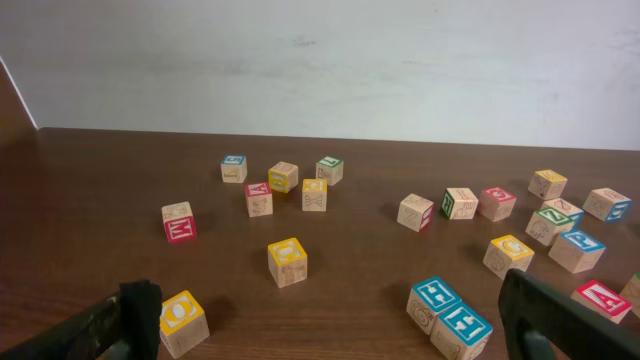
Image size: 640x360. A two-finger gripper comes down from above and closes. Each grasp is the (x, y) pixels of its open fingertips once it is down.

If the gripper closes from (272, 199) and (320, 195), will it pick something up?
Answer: No

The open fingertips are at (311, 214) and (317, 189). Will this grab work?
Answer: Yes

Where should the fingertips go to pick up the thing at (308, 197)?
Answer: [[295, 200], [334, 202]]

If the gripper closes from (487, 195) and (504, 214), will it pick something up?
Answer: No

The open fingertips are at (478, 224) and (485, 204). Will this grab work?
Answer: No

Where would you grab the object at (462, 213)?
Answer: [[437, 193], [476, 228]]

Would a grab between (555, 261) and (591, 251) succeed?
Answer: Yes

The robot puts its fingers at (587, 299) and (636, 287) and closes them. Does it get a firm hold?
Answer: No

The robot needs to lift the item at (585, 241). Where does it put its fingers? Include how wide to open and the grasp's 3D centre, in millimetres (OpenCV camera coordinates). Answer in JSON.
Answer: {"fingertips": [[540, 256], [604, 257]], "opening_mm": 71, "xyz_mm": [277, 83, 352]}

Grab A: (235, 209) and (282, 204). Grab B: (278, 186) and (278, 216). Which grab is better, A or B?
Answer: A

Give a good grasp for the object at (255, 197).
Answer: [[238, 207], [279, 202]]

